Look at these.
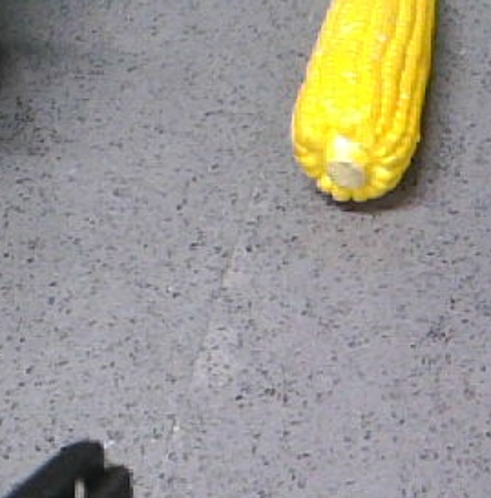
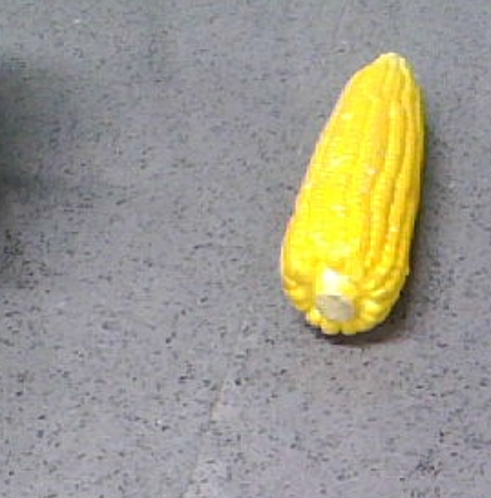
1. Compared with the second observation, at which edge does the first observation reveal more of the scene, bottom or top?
bottom
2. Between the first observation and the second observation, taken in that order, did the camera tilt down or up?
up
